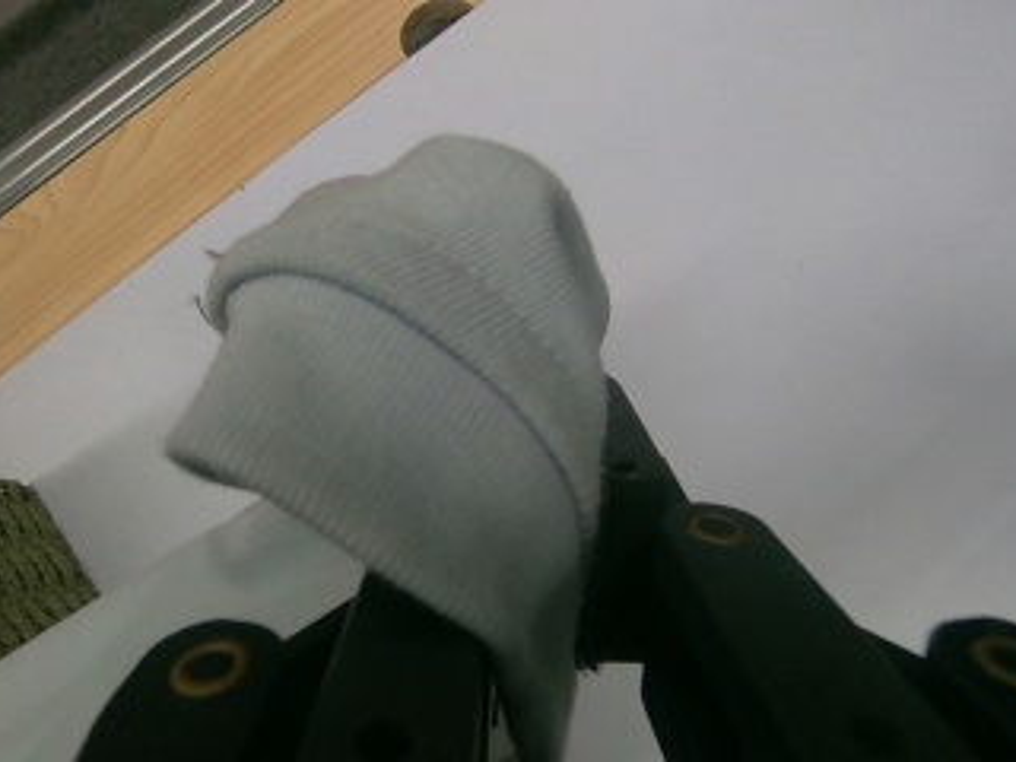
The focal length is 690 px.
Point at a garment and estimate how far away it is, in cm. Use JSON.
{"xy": [398, 407], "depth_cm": 7.0}
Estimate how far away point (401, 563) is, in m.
0.07
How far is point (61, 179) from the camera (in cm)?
40.0
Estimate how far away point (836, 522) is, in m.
0.30
